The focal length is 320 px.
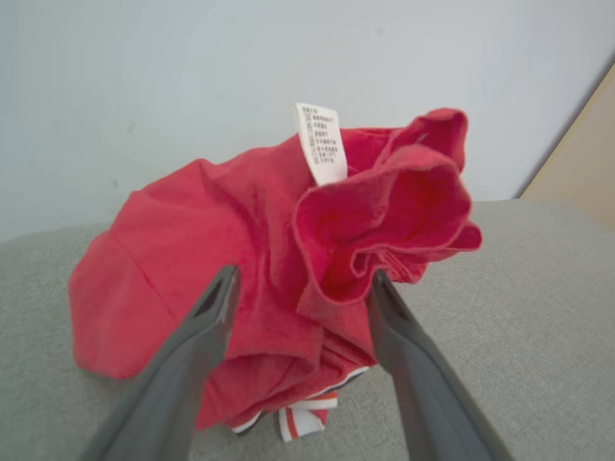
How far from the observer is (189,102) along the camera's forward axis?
0.444m

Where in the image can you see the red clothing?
(255, 269)

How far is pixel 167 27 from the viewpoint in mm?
386

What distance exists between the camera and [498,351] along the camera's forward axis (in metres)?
0.216

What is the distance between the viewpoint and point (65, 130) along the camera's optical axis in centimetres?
39.6

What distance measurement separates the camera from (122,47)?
14.83 inches

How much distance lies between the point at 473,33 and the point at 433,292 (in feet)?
1.792

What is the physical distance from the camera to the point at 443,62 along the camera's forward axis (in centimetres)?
58.6

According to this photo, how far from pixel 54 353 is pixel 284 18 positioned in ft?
1.503

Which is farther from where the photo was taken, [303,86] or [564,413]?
[303,86]

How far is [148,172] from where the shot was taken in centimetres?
47.4

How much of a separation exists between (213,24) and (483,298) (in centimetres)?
44.0

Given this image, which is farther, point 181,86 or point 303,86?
point 303,86

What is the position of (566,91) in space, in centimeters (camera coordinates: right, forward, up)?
(63.0, 76.1, 33.8)

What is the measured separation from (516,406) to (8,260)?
0.374 m

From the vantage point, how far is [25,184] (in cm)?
40.7

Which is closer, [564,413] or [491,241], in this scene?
[564,413]

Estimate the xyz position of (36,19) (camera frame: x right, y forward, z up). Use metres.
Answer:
(-0.287, 0.328, 0.225)
